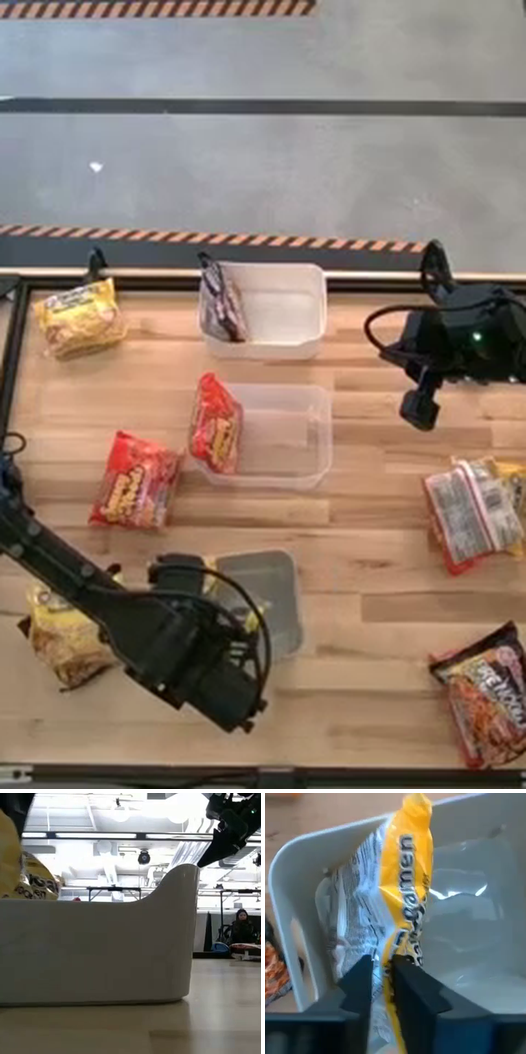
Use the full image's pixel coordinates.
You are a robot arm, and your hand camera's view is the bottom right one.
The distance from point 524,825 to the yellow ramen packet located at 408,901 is 18 centimetres.
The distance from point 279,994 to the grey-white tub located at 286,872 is 10 centimetres.
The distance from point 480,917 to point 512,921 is 3 centimetres.
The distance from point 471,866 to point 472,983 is 10 centimetres.
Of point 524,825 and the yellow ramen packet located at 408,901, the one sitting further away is point 524,825.
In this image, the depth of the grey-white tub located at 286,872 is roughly 12 centimetres.
